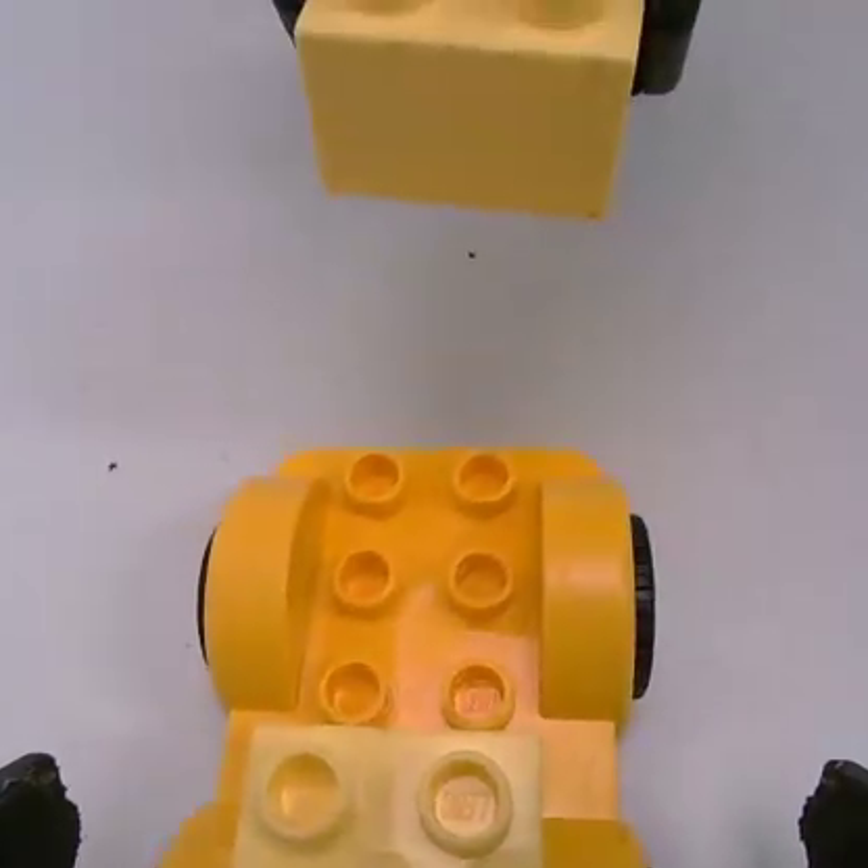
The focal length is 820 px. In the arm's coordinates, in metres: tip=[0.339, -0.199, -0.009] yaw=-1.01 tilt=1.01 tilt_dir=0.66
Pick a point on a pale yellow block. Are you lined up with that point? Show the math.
Pale yellow block: pixel (382, 864)
Where the gripper would land if lowered vertically: (435, 804)
Gap right in the picture ≈ -0.003 m
Gap up in the picture ≈ -0.009 m
Picture right, in the arm's axes = (cos(yaw), sin(yaw)) = (cos(-1.01), sin(-1.01)) = (0.532, -0.847)
Picture up, in the arm's axes = (-sin(yaw), cos(yaw)) = (0.847, 0.532)
Move = gap right · picture right + gap up · picture up = -0.003 · (0.532, -0.847) + (-0.009) · (0.847, 0.532) = (-0.009, -0.002) m
Target = tip + move = (0.339, -0.199) + (-0.009, -0.002) = (0.330, -0.201) m
Length of the move = √((-0.009)² + (-0.002)²) = 0.009 m
Lined up (within 0.02 m)? 0.009 < 0.02, so yes
